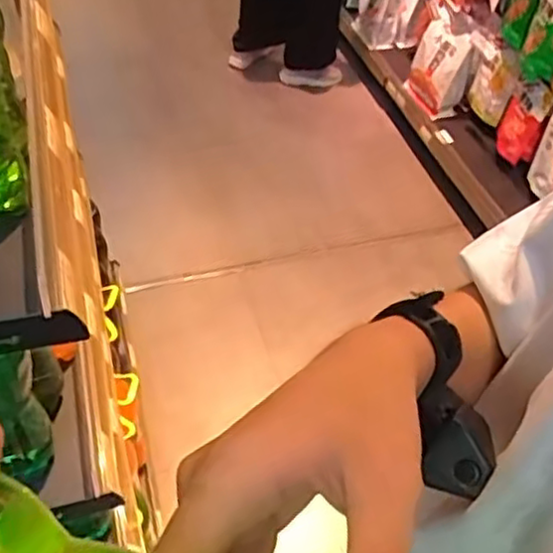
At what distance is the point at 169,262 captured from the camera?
2.274m

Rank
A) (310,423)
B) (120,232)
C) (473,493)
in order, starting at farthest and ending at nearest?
(120,232), (473,493), (310,423)

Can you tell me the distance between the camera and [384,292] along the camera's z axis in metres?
2.164

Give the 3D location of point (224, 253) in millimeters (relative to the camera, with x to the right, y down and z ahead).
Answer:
(-178, -80, 2378)

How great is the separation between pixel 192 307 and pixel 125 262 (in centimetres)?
36.5

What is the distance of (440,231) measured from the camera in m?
2.211

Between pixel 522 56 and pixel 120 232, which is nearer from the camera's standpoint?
pixel 522 56

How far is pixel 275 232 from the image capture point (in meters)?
2.485

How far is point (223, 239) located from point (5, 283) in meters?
1.871

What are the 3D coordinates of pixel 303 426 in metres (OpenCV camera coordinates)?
(0.009, 0.050, 0.229)

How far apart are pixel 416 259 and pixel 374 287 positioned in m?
0.169

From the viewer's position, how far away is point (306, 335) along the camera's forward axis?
2.070 metres

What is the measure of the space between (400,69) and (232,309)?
112.9 cm

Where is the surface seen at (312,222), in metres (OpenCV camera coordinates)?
(0.133, -0.200, 2.531)

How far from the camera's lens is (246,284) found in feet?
6.615

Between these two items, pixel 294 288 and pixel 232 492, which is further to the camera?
pixel 294 288

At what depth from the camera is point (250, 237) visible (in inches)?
95.83

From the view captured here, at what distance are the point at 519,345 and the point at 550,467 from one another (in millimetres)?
114

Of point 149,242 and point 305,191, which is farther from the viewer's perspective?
point 305,191

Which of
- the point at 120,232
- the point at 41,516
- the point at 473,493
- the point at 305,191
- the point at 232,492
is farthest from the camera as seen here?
the point at 305,191

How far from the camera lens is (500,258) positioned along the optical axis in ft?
1.370

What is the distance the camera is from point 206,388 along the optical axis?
1.918 meters

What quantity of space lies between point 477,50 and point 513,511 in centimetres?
207.5
